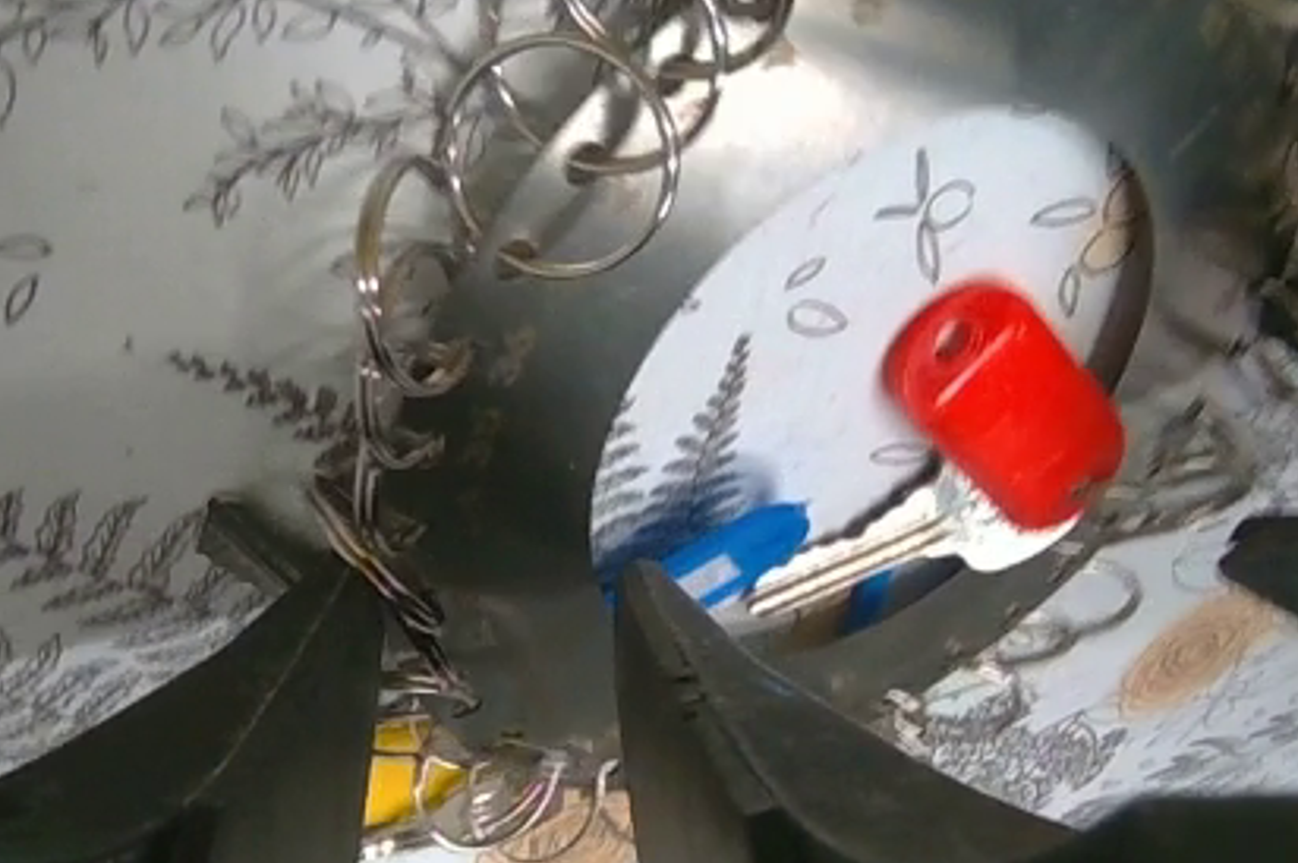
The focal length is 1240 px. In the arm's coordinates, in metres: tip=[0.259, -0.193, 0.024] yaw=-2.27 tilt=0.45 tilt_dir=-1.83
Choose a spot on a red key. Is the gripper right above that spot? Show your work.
Red key: pixel (981, 373)
Going straight down, the gripper lands at: (480, 556)
Gap right in the picture: about 0.071 m
Gap up in the picture: about 0.011 m
Picture right, in the arm's axes = (cos(yaw), sin(yaw)) = (cos(-2.27), sin(-2.27)) = (-0.644, -0.765)
Picture up, in the arm's axes = (-sin(yaw), cos(yaw)) = (0.765, -0.644)
Move = gap right * picture right + gap up * picture up = 0.071 * (-0.644, -0.765) + 0.011 * (0.765, -0.644) = (-0.037, -0.061) m
New position = tip + move = (0.259, -0.193) + (-0.037, -0.061) = (0.222, -0.254) m
Distance to move = sqrt((-0.037)^2 + (-0.061)^2) = 0.071 m
Lined up (within 0.02 m)? 0.071 >= 0.02, so no
